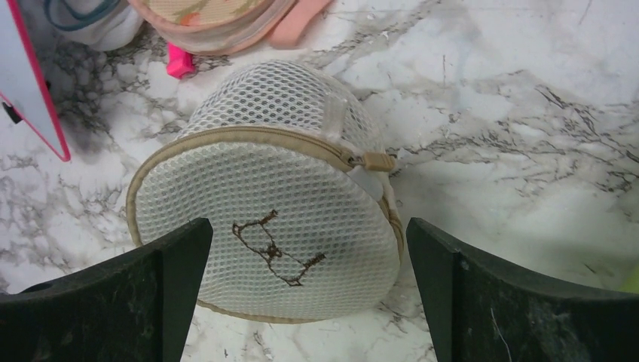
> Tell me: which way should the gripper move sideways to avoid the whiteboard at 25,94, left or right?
Right
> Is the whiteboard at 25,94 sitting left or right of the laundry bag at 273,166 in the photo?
Left
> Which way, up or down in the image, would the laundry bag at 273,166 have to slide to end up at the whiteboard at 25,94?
Up
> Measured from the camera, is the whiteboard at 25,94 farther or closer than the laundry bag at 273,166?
Farther
